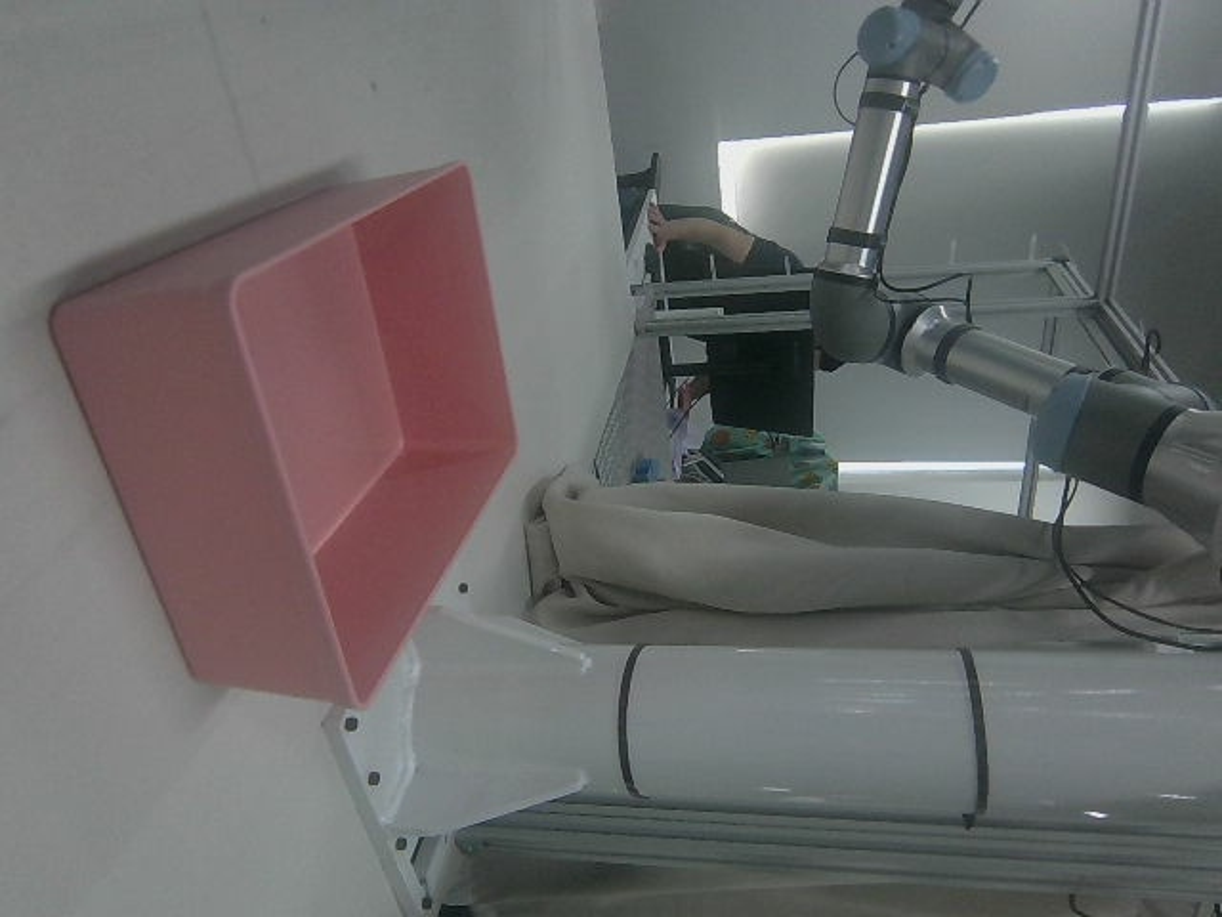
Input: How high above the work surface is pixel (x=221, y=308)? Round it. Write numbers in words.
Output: nine centimetres
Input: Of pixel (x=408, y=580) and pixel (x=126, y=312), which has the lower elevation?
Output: pixel (x=126, y=312)
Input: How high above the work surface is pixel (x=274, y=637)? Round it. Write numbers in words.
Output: six centimetres
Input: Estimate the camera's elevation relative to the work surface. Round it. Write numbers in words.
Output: thirty-three centimetres
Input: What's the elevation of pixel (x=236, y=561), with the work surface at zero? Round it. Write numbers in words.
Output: six centimetres
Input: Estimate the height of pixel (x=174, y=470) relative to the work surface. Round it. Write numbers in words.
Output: four centimetres
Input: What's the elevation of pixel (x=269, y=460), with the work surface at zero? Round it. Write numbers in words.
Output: nine centimetres
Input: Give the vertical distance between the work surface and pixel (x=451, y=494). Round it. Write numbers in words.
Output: seven centimetres
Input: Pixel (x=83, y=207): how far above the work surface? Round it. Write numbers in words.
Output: zero centimetres
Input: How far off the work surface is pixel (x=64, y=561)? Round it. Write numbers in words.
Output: zero centimetres
